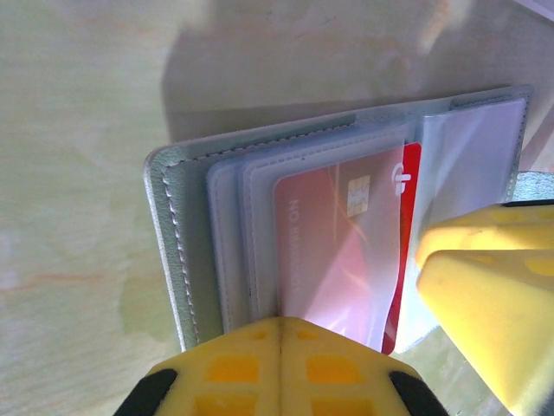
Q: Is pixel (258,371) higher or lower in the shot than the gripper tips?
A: lower
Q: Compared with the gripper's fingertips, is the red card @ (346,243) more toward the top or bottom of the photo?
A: top
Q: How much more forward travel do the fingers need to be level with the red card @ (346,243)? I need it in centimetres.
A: 1.2 cm
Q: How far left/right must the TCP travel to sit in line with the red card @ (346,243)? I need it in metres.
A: 0.019 m to the right
